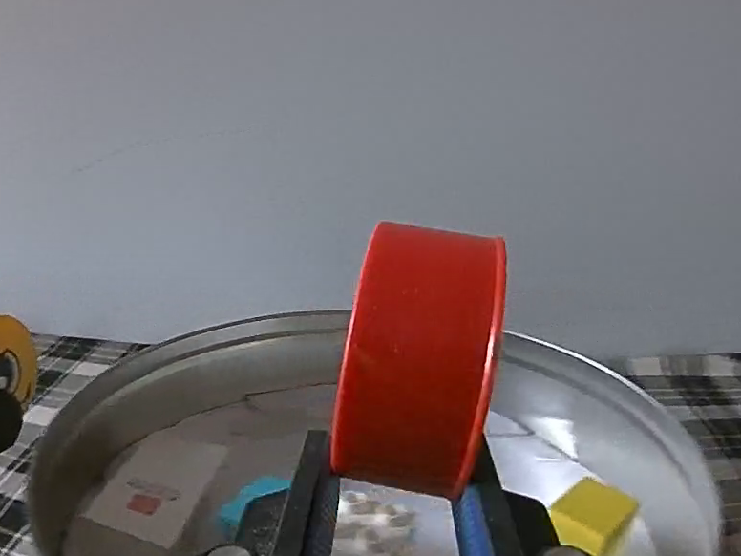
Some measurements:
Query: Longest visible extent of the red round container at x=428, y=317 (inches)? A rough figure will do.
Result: It comes to about 2 in.
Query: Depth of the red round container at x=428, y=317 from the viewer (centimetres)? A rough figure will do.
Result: That's 10 cm.
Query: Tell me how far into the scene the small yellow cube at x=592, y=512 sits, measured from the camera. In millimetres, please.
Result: It's 178 mm away.
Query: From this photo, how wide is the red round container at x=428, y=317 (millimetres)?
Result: Somewhere near 25 mm.
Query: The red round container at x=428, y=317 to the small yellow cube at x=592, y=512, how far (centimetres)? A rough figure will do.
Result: Roughly 12 cm in a straight line.
